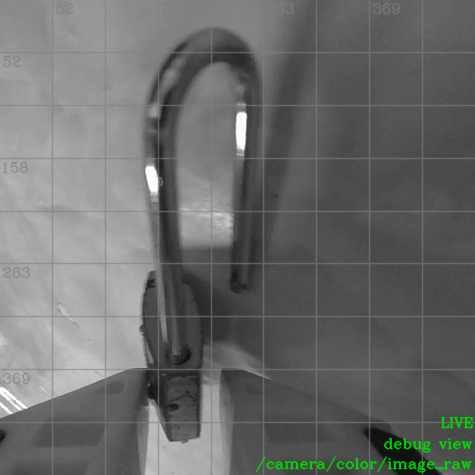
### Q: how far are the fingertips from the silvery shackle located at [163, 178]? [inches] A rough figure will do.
2 inches

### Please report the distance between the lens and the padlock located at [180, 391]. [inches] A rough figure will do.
3 inches

